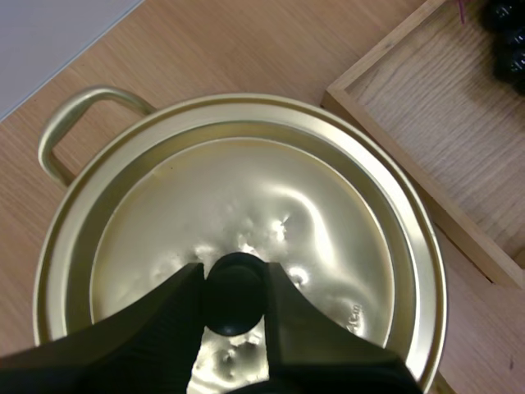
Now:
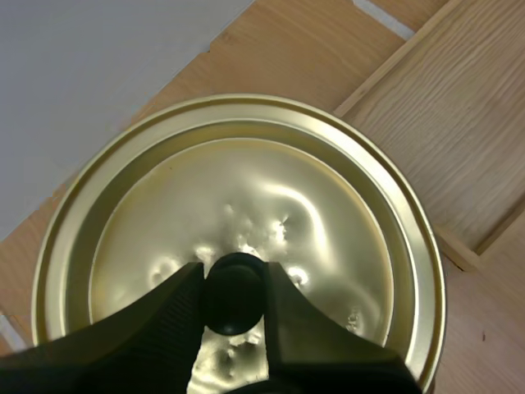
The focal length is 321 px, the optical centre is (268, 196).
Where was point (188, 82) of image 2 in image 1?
[154, 17]
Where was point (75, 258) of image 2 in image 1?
moved
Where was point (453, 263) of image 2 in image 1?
[480, 272]
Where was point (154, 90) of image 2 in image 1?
[108, 24]
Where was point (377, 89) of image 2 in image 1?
[404, 45]
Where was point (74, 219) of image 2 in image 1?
moved
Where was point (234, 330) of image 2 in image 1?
on the gripper
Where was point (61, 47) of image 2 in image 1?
out of view
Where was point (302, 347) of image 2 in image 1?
on the gripper
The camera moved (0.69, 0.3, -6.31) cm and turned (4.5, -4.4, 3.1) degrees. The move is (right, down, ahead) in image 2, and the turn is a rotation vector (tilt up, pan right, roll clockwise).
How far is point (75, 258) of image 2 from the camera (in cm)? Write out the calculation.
Same point in image 1: it moved, so can't triangulate
Depth: about 14.1 cm
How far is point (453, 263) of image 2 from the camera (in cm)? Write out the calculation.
Same point in image 1: (480, 272)
Lens distortion: small
Corrected for the turn = (480, 272) rotated by (-4.5, 4.4, -3.1) degrees = (527, 291)
Shift in x = 527 - 453 = 74 px
Pixels from centre = 527 - 268 = 259 px
Depth = (focal length * move right - pixels from centre * move ahead) / shift = (321 * 0.69 - 259 * (-6.31)) / 74 = (221.49 - (-1634.29)) / 74 = 1855.78 / 74 = 25.1 cm
